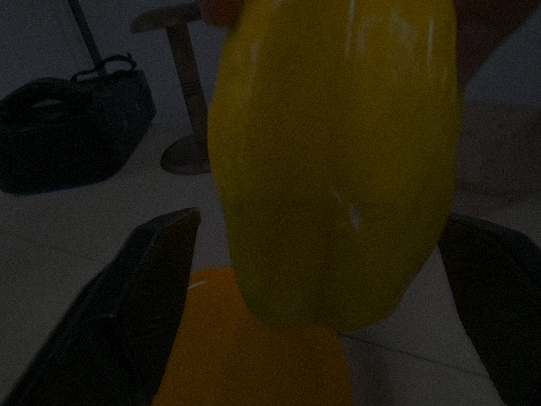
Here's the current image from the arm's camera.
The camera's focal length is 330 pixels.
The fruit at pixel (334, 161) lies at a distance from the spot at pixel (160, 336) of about 52 millimetres.
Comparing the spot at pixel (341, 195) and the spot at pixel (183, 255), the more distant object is the spot at pixel (183, 255).
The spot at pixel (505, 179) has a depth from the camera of 333 millimetres.
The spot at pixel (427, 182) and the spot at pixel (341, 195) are 16 millimetres apart.
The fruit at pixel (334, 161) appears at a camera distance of 61 millimetres.
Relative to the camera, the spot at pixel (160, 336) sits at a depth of 71 millimetres.
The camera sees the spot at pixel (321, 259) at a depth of 68 millimetres.
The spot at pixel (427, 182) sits 61 millimetres from the camera.
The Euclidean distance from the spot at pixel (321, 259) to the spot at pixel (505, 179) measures 352 millimetres.
